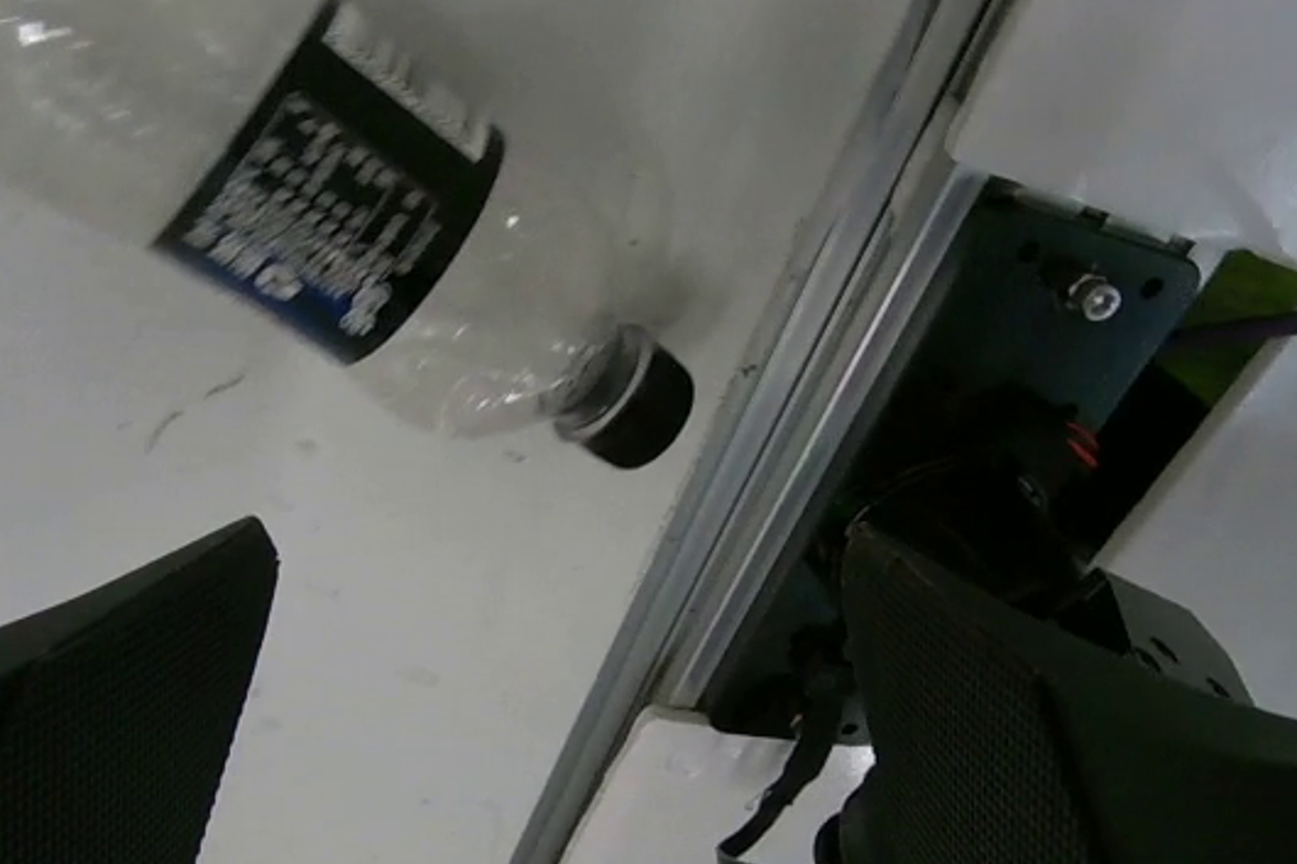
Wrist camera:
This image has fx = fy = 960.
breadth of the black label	3.9 centimeters
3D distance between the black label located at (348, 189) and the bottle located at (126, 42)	4.6 centimeters
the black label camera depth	16.0 centimeters
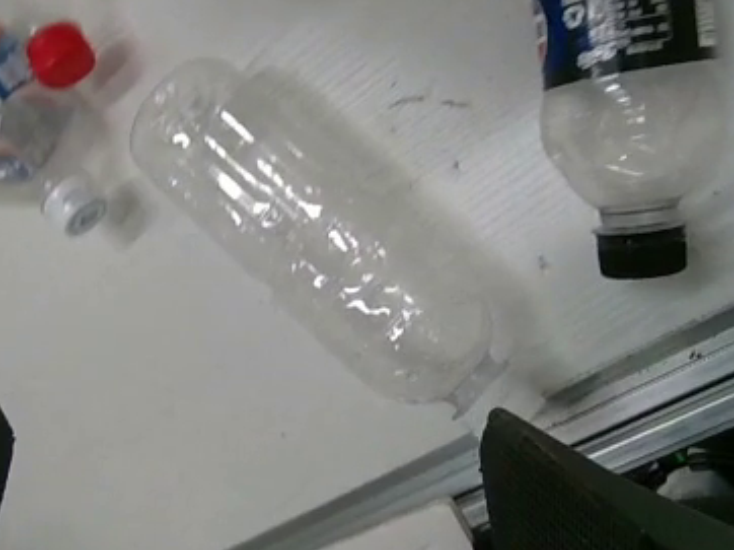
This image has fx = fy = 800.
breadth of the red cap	3.0 centimeters
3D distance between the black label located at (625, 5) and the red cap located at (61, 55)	25.9 centimeters
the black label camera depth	25.0 centimeters
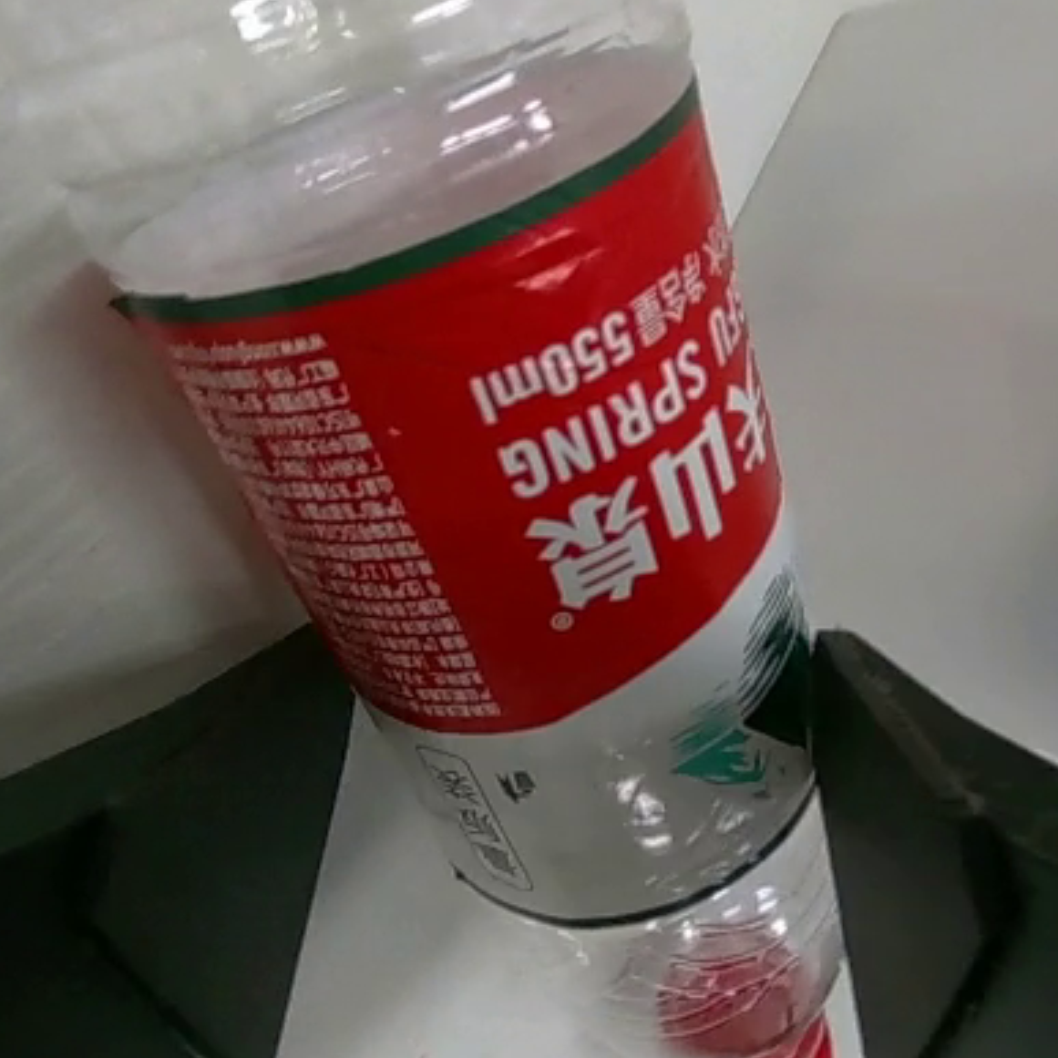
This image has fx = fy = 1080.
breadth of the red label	5.1 centimeters
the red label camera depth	9.2 centimeters
